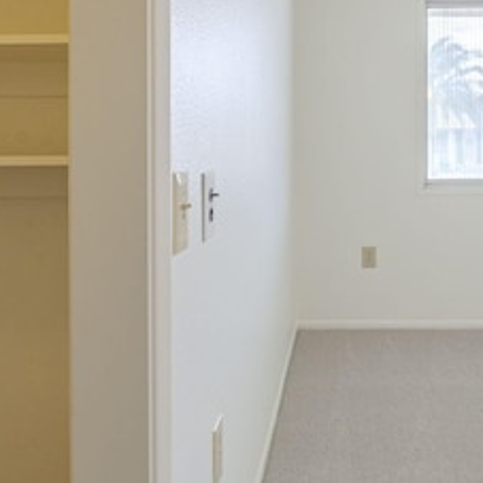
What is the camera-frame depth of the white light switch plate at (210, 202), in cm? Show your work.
Edges: (209, 171), (210, 240)
Real span across the view ≈ 13.2 cm
Span in pixels = √((210 - 209)² + (240 - 171)²) = 69 px
Focal length ≈ 700 px
Distance from the camera = focal length · real span / span in pixels = 700 · 13.2 / 69 = 133.9 cm
